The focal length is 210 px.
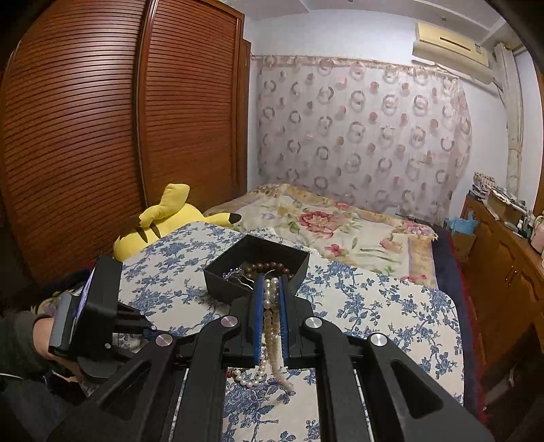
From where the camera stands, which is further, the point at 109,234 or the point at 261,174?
the point at 261,174

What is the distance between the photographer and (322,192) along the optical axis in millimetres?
2188

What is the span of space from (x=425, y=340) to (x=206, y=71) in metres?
1.420

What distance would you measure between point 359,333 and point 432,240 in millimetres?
1134

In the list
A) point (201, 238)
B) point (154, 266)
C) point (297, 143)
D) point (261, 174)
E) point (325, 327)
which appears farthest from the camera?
point (261, 174)

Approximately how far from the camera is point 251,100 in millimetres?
2039

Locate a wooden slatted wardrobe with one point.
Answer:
(101,135)

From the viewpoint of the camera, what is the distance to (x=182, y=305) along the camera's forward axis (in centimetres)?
30.7

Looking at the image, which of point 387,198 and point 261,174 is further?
point 261,174

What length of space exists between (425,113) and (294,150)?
1.450 m

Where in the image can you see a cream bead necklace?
(270, 306)

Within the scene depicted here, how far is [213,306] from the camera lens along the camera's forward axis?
0.311m

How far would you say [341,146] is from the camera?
189.0 cm

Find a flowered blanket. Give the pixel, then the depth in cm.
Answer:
(333,217), 126.3 cm

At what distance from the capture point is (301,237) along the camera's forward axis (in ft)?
3.413

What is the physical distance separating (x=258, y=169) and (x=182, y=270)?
87.04 inches

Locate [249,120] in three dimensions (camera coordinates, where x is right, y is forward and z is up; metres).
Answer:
(-0.245, 2.148, 1.240)

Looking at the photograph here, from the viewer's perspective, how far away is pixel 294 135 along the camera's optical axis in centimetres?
205.6

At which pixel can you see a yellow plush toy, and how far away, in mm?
(163, 217), 716 mm

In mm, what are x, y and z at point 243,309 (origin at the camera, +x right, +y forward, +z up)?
(-13, 92, -37)

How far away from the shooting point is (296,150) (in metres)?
2.122
